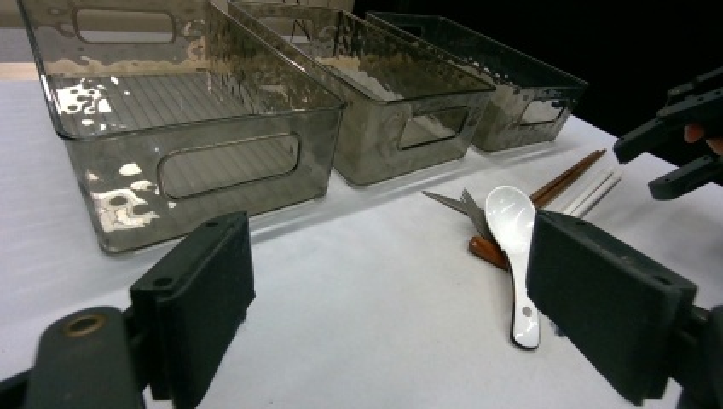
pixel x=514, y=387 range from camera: 19.2 cm
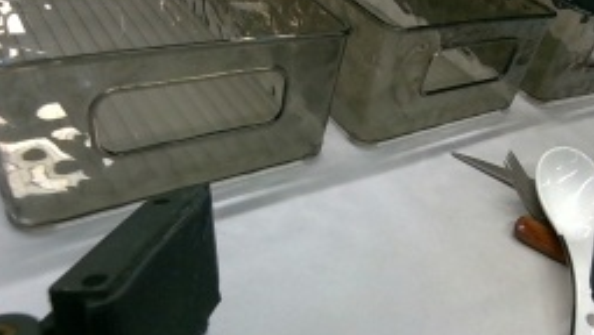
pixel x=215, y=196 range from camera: 25.0 cm
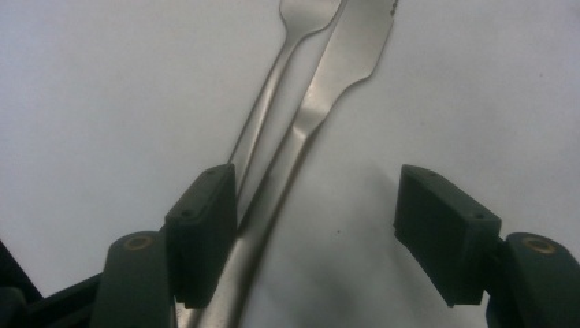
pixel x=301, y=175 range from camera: 11.4 cm
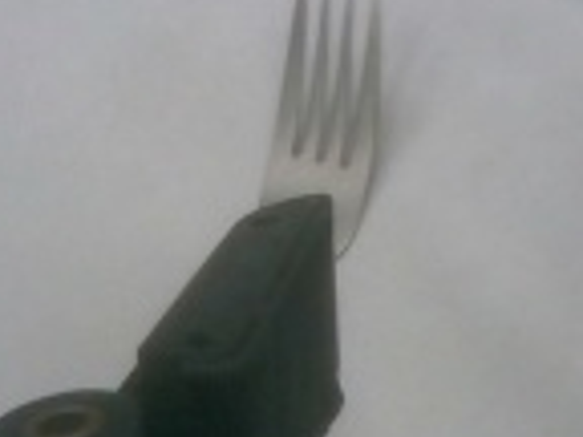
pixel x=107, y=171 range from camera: 21.9 cm
